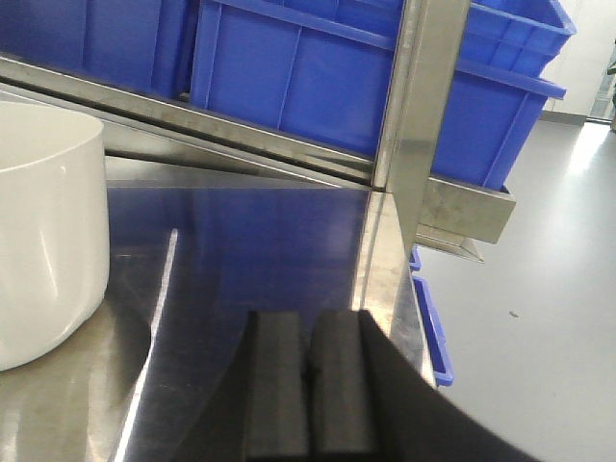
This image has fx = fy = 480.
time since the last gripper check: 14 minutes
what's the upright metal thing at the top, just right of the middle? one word post
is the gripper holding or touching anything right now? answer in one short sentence it doesn't look like it's holding anything.
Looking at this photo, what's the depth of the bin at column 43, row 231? about 231 mm
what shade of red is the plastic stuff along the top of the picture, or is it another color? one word blue
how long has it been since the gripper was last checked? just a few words 14 minutes
